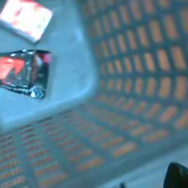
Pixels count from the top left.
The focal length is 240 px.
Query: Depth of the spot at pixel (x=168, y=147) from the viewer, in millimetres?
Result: 238mm.
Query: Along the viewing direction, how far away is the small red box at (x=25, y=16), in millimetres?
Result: 360mm.
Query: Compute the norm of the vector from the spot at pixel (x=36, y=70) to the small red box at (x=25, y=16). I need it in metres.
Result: 0.088m.
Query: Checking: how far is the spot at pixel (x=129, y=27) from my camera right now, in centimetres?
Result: 31.9cm.
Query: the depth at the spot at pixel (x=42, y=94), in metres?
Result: 0.394m.
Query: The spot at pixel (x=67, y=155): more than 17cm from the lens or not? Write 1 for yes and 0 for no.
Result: 1
